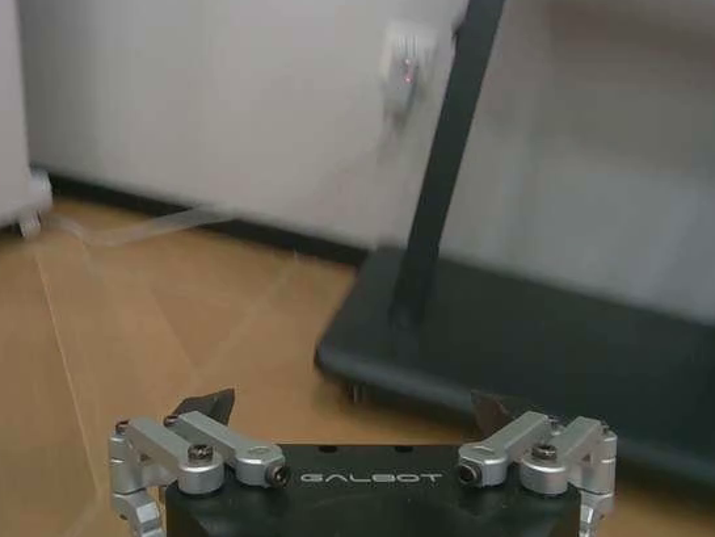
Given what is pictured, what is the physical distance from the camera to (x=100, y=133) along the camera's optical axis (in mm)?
947

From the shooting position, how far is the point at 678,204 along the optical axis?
887 millimetres

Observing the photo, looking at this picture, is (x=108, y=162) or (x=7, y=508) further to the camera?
(x=108, y=162)

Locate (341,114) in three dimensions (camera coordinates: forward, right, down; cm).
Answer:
(88.4, -2.8, -26.2)

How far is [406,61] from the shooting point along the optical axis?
835 mm

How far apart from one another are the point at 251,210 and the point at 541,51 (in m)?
0.554

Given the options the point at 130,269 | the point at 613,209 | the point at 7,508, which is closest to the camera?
the point at 7,508

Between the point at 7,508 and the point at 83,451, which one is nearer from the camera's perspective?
the point at 7,508

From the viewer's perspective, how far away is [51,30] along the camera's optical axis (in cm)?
88.1

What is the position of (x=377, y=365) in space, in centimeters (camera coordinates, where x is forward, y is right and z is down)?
(53.0, 2.0, 10.0)

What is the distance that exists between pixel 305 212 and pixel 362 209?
0.108 metres

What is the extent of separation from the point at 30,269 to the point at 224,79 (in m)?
0.442

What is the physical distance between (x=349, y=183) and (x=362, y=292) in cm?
34.5

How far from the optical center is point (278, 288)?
30.92 inches

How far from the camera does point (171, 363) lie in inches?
22.94

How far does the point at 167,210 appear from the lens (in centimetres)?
95.1

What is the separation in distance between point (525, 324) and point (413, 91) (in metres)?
0.428

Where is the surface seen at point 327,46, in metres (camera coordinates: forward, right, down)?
(0.843, -0.050, -0.362)

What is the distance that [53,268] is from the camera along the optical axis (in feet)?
2.340

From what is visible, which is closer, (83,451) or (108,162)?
(83,451)

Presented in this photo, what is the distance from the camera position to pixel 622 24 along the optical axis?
2.585 ft

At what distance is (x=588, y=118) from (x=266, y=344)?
62.4cm

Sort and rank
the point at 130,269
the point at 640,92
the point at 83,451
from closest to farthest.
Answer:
the point at 83,451, the point at 130,269, the point at 640,92
